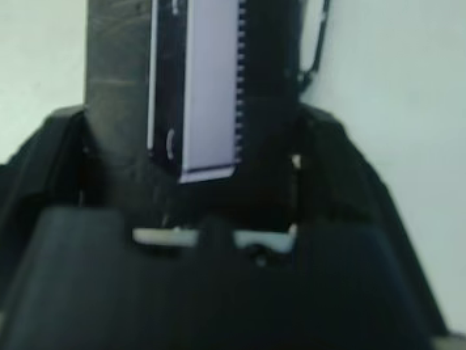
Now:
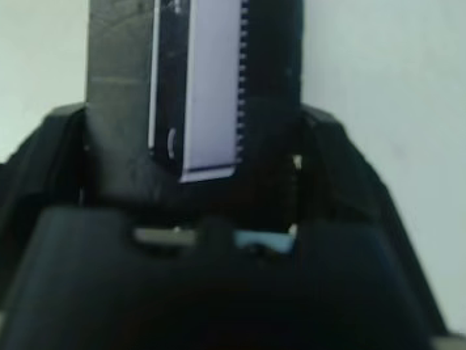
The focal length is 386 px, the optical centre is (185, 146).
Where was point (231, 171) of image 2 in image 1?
moved
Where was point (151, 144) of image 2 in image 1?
moved
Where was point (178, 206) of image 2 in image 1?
moved
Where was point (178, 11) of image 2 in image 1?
moved
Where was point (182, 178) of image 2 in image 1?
moved
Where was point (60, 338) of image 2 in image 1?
on the gripper
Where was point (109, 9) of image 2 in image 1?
moved
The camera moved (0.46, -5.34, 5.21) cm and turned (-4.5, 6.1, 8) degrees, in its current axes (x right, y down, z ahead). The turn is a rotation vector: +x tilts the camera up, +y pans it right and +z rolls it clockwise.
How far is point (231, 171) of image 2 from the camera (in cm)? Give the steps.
Same point in image 1: it moved, so can't triangulate
Depth ~ 9.4 cm
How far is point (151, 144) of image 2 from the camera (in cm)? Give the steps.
Same point in image 1: it moved, so can't triangulate
Depth ~ 9.5 cm
